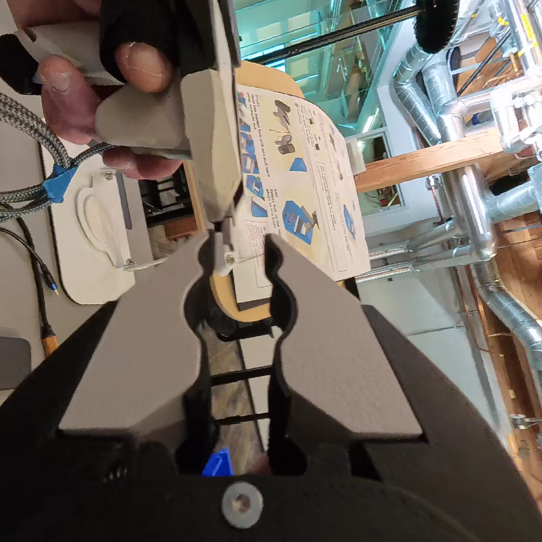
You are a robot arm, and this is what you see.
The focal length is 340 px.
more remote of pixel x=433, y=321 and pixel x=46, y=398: Pixel x=433, y=321.
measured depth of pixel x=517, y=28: 253.6 centimetres.
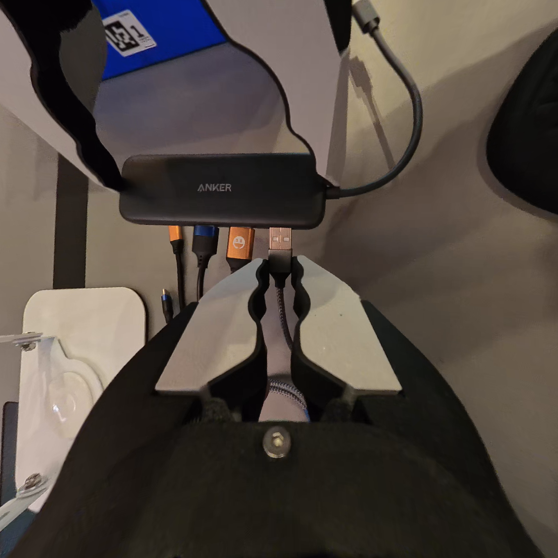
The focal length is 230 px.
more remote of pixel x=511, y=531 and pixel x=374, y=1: Pixel x=374, y=1.
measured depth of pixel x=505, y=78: 15.8 centimetres.
